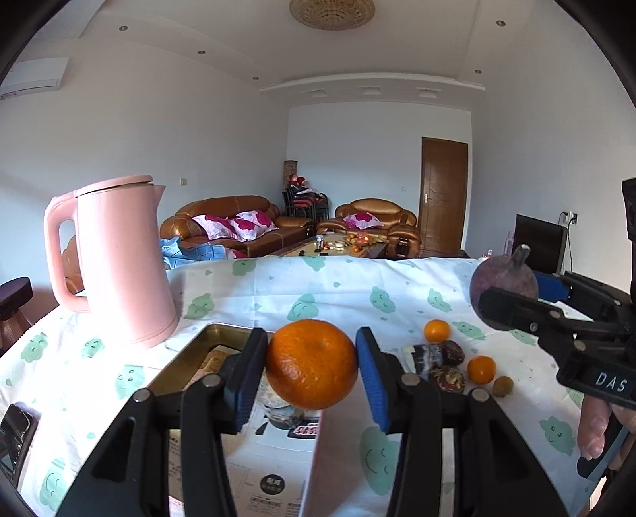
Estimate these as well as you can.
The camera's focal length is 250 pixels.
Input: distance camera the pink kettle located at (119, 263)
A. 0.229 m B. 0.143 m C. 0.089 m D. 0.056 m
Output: A
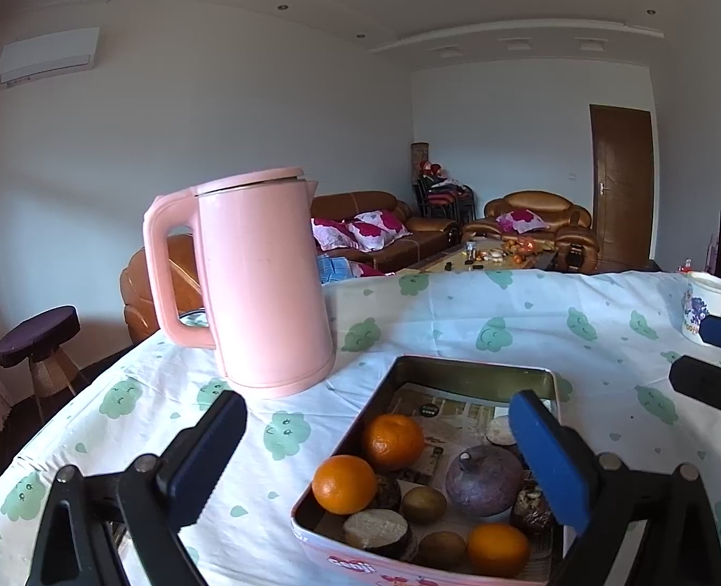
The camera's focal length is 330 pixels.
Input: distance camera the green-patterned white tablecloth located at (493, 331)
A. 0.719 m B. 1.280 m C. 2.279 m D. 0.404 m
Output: D
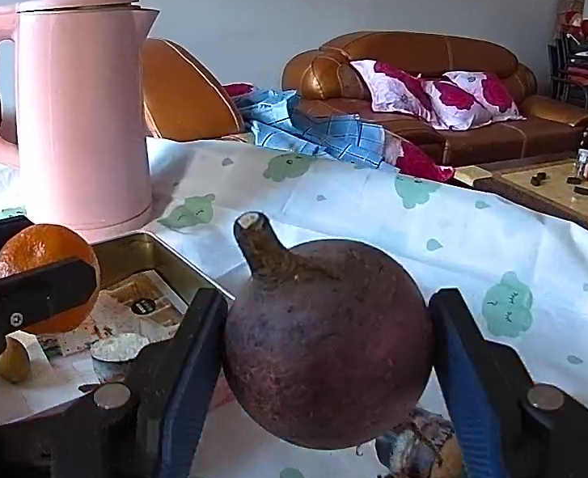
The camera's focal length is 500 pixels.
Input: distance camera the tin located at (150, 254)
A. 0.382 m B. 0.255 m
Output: A
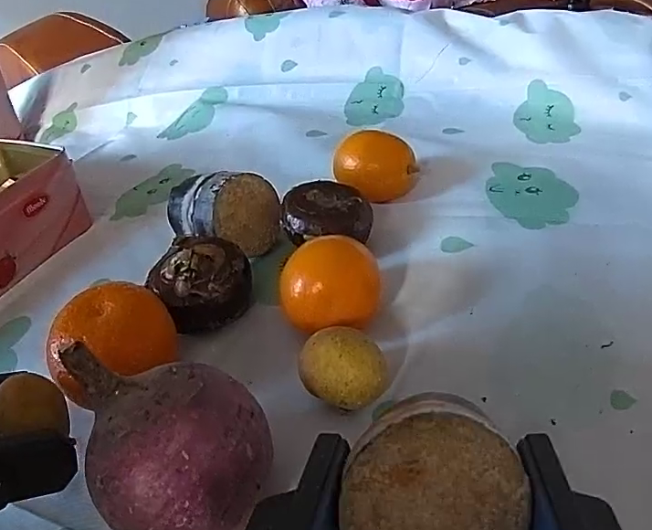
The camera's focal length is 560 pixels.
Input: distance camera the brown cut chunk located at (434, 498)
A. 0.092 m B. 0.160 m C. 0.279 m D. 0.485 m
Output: A
